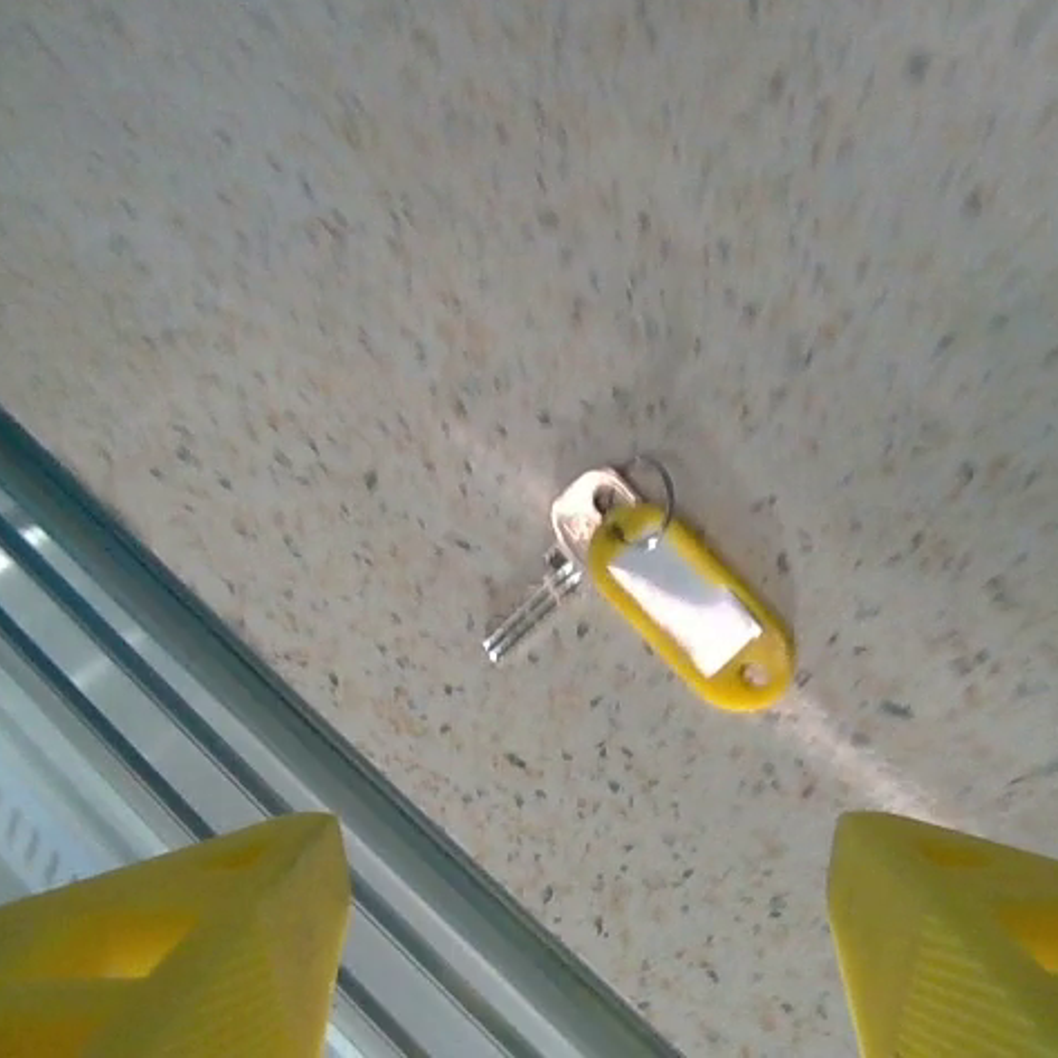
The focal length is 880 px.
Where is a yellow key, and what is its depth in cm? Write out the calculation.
Location: (701, 620)
Edge pixels: (604, 519), (777, 696)
Size in the image = √((777 - 604)² + (696 - 519)²) = 248 px
Real size ≈ 4.8 cm
Depth = focal length · real size / size in the image = 880 · 4.8 / 248 = 17.0 cm
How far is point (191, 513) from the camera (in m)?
0.234
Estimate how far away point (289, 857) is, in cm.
8.0
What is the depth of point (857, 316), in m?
0.152
